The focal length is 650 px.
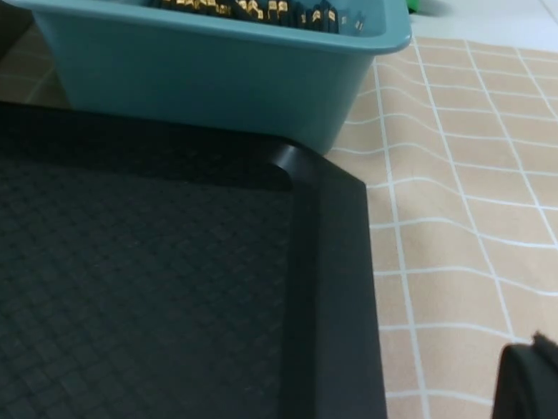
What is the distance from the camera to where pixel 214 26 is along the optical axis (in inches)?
13.40

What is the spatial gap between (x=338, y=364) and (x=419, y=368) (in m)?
0.05

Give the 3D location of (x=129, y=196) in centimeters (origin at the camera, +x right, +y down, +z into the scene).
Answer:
(-8.1, -0.7, 35.7)

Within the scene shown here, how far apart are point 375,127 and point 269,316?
0.651 ft

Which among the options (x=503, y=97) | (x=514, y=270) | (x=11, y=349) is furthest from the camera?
(x=503, y=97)

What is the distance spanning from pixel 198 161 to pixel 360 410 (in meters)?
0.20

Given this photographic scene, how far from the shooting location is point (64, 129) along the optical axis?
391 mm

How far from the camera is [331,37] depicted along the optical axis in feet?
1.13

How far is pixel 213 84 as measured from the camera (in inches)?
14.91

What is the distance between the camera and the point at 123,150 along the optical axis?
388 mm

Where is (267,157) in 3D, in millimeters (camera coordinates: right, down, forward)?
(-7, -31, 391)

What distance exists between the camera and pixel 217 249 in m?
0.33

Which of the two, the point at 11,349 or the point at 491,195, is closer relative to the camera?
the point at 11,349

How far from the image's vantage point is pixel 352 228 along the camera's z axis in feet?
1.02

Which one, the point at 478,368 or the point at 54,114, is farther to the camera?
the point at 54,114

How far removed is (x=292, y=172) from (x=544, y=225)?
0.500ft

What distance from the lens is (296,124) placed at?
398mm

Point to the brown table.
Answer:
(517, 204)
